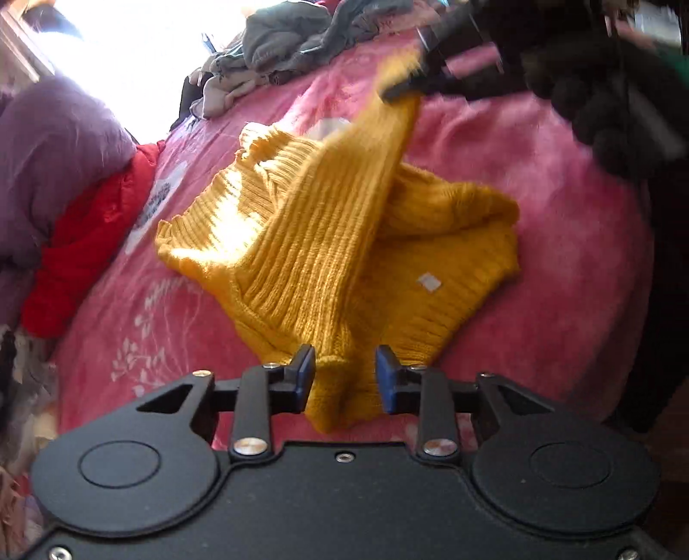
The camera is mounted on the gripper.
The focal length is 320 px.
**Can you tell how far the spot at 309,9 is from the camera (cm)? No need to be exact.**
Approximately 61 cm.

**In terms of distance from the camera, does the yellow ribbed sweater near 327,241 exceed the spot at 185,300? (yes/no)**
No.

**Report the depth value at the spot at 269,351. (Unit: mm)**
Approximately 194 mm.

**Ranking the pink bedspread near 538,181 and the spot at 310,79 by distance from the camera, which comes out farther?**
The spot at 310,79.

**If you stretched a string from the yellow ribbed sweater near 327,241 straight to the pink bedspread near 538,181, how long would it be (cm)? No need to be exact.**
Approximately 16 cm.

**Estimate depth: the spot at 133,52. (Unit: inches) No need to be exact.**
Approximately 83 in.

